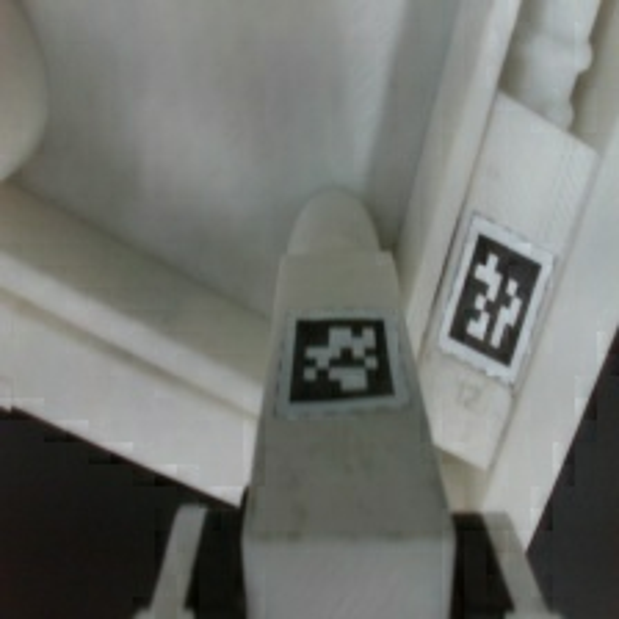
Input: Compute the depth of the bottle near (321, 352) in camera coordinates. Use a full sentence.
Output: There isn't a bottle in this view.
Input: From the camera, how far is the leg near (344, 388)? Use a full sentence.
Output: From where the picture was taken, the leg near (344, 388) is about 0.081 m away.
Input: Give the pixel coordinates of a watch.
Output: I can't see the watch here.
